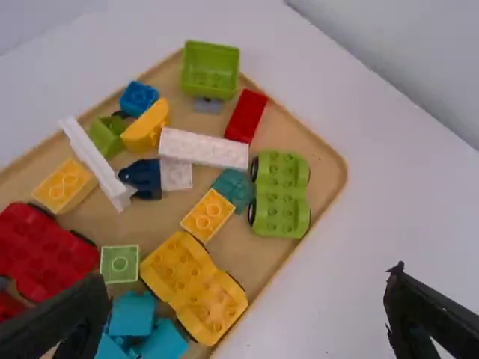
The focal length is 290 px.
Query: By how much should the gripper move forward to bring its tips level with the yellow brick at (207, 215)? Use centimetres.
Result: 17.5 cm
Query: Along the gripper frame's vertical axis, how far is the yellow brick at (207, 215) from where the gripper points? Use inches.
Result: down 3.3 in
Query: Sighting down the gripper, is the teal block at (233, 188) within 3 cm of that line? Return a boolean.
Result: false
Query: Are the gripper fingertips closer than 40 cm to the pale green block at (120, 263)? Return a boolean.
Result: true
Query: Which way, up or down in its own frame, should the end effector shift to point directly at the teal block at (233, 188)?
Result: down
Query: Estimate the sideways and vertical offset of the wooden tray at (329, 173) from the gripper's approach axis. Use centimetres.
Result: right 10.0 cm, down 7.3 cm
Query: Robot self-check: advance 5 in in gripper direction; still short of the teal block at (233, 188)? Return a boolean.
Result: true
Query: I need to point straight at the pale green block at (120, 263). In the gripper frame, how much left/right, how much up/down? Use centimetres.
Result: left 11.3 cm, down 10.6 cm
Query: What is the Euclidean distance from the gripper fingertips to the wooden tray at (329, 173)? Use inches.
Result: 11.0 in
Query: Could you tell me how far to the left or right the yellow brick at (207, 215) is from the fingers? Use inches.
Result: left 1.5 in
